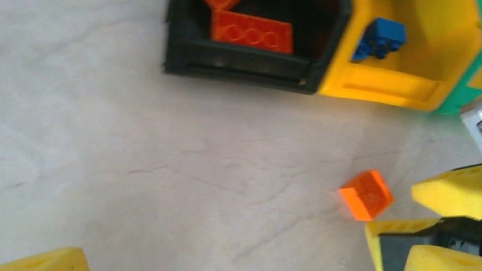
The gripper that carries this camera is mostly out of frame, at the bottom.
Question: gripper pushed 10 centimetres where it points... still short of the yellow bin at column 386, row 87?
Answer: yes

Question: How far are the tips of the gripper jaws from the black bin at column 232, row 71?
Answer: around 16.1 centimetres

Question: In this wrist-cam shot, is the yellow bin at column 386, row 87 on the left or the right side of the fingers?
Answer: right

